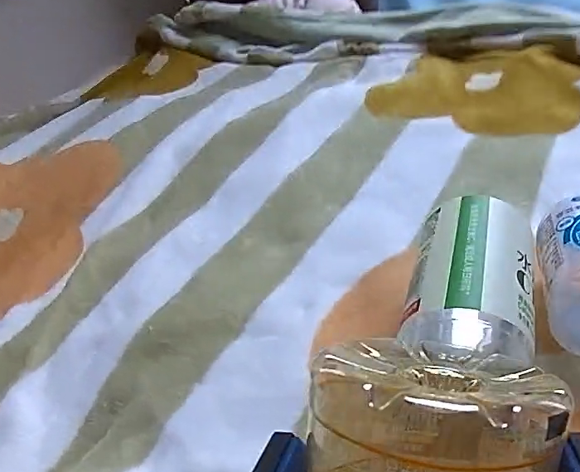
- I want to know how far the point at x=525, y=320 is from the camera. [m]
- The camera is 0.193 m from the point at x=525, y=320.
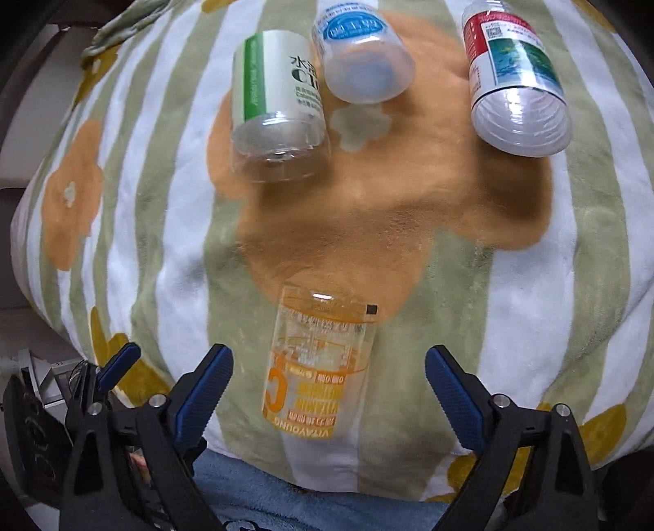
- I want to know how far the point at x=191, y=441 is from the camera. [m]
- The camera is 0.060 m from the point at x=191, y=441.
